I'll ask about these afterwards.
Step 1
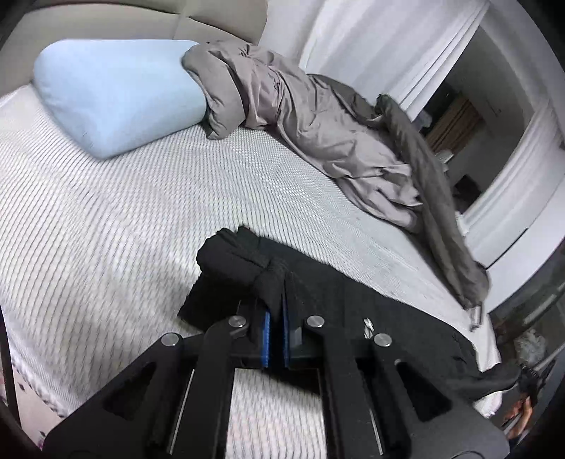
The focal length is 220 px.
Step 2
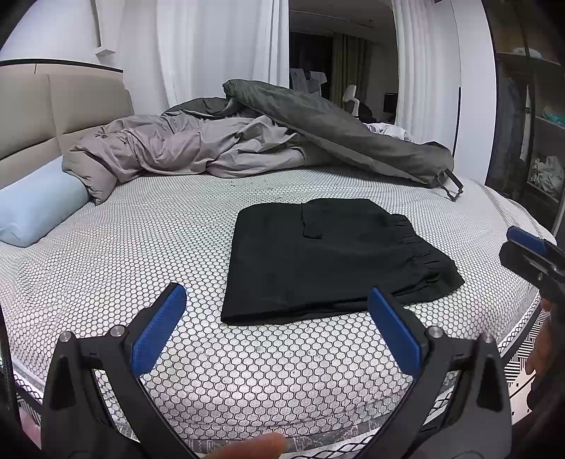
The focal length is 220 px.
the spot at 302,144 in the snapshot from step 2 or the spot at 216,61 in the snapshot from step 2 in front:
The spot at 302,144 in the snapshot from step 2.
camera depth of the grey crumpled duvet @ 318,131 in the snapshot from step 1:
644 mm.
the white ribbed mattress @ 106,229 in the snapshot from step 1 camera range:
217 mm.
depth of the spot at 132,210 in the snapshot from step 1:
258 mm.
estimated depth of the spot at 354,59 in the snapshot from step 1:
1505 mm.
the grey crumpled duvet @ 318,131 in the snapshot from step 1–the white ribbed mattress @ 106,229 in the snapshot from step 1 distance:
631 mm.
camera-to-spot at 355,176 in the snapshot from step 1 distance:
665 mm.
